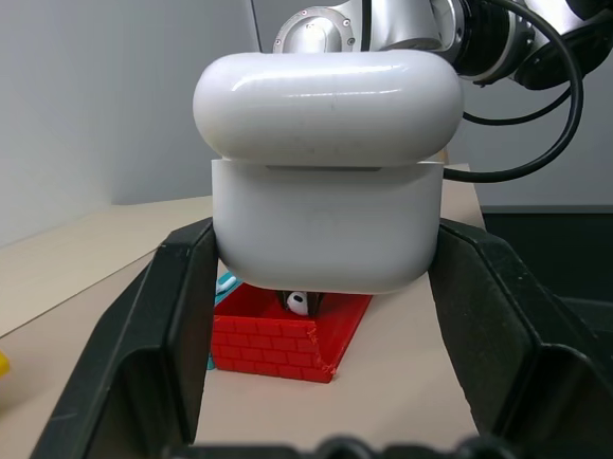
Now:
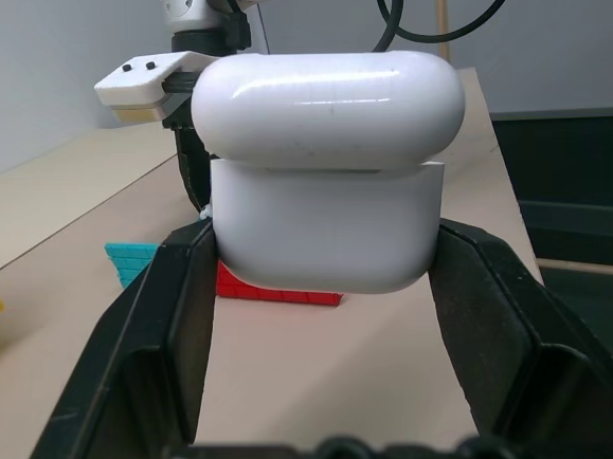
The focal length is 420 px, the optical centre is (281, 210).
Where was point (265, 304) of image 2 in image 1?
[262, 377]
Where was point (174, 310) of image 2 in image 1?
on the gripper
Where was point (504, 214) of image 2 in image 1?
hidden
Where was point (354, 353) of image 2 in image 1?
[344, 430]
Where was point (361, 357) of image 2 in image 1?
[351, 435]
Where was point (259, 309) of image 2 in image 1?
[256, 382]
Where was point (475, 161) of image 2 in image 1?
hidden
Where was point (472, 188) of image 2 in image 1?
hidden
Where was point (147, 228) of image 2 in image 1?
hidden
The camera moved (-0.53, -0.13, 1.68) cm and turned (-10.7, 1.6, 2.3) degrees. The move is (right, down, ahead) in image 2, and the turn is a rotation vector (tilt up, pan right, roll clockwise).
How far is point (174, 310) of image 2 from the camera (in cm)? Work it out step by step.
In image 1: it moves with the camera, so can't triangulate
Estimated depth ≈ 6.4 cm
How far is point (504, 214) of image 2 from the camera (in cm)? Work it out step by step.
In image 1: hidden, so can't triangulate
Estimated depth ≈ 24.0 cm
